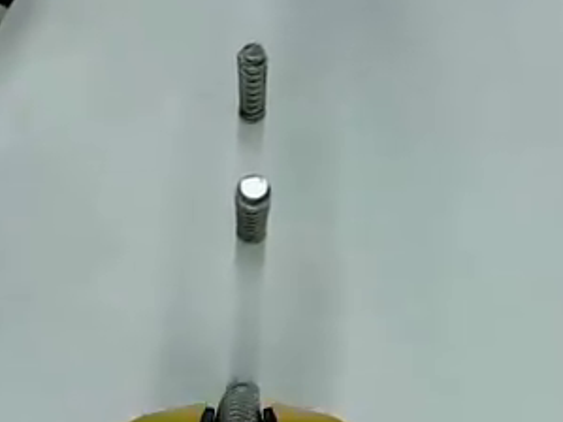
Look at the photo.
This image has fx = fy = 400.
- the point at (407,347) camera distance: 8 inches
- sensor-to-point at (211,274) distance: 8 inches
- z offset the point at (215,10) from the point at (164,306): 3 inches
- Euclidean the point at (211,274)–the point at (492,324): 7 inches
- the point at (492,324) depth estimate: 8 inches
